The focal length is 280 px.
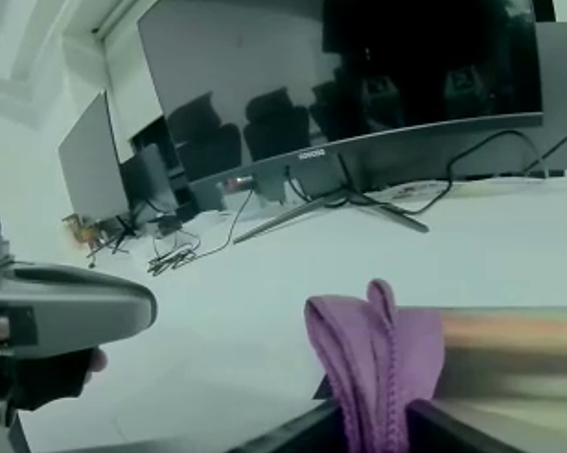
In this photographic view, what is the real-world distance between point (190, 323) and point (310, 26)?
0.379 m

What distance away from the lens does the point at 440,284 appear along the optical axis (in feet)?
0.654

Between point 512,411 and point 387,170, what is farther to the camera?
point 387,170

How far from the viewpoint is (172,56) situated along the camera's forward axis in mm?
486

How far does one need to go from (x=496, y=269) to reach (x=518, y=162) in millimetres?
291

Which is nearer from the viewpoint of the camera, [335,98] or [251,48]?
[335,98]

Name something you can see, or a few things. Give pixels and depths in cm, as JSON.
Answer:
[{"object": "cloth", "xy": [374, 334], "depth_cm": 10.1}]

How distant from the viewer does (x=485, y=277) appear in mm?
182

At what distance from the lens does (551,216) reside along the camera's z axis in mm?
220

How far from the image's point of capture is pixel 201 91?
1.579 ft

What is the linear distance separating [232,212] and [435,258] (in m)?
0.580

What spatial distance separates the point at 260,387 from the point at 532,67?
395mm

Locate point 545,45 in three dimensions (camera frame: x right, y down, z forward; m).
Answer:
(0.344, -0.286, 0.251)

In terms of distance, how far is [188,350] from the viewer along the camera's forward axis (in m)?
0.256

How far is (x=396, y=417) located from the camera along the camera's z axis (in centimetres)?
7.9

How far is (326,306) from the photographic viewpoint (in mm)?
117

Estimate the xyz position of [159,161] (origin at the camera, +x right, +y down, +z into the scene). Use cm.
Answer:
(-36.8, -19.0, 84.5)

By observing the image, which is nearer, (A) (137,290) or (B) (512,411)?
(B) (512,411)
